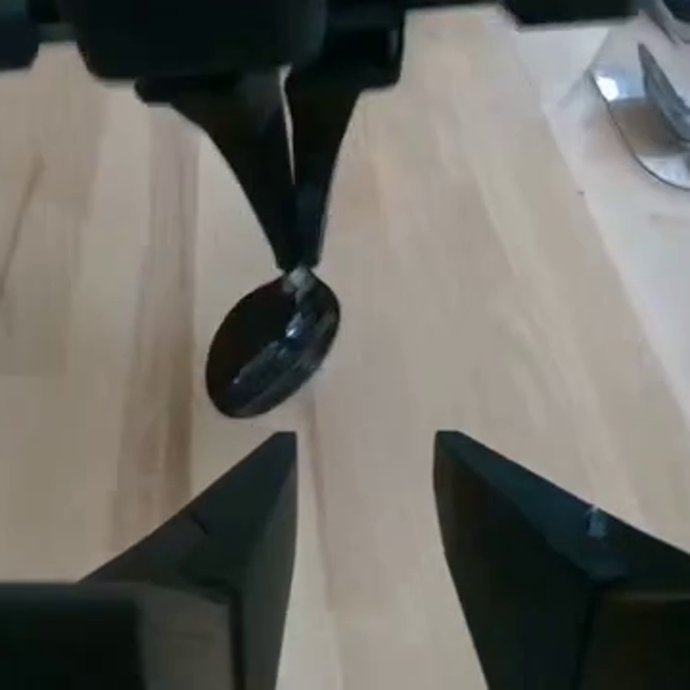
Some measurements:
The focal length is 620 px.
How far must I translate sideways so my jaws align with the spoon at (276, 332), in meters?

left by 0.02

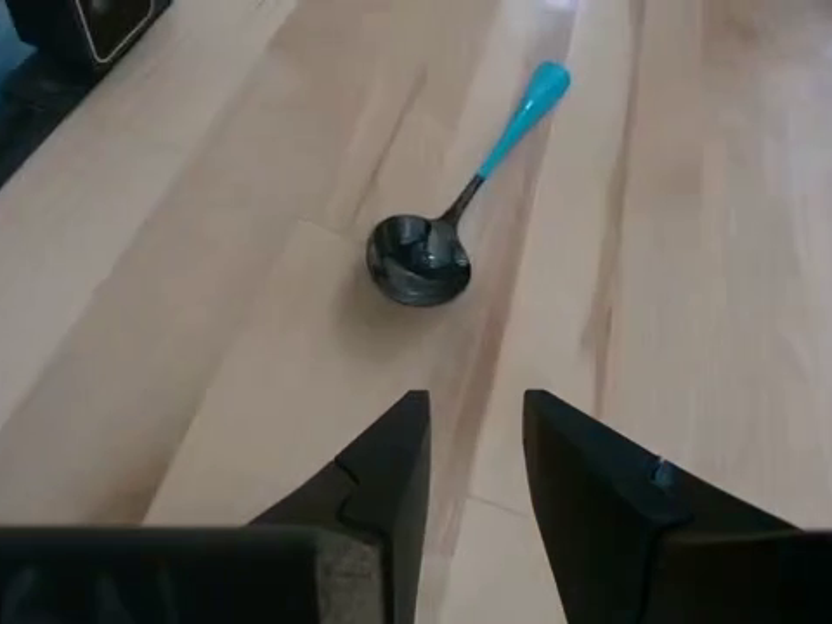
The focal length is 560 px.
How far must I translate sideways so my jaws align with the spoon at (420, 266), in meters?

left by 0.01

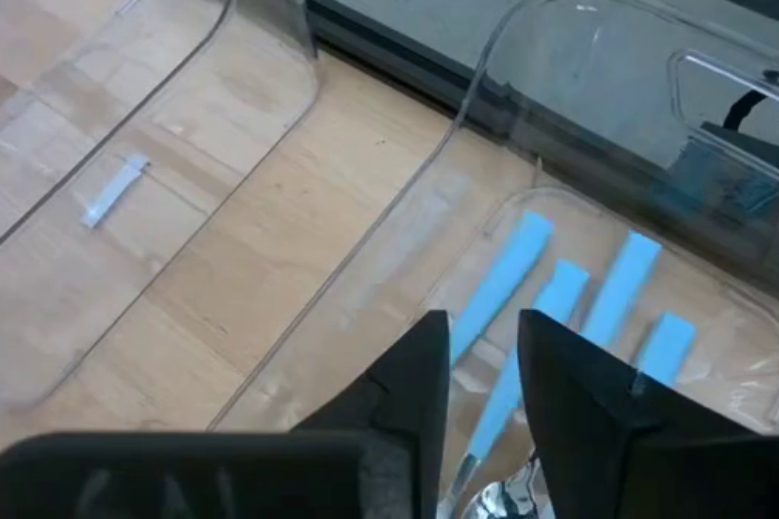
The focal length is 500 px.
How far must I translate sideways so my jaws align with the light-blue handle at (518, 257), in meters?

right by 0.03

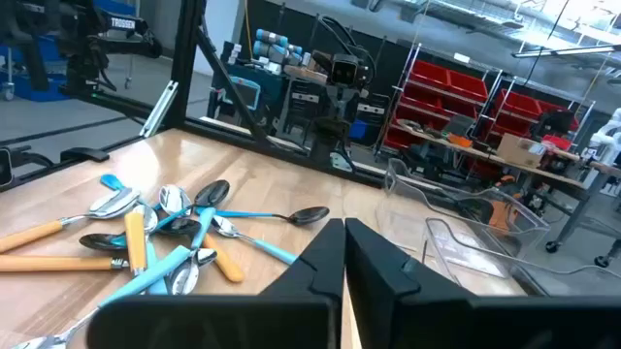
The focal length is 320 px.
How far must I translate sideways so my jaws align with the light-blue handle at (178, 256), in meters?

left by 0.14

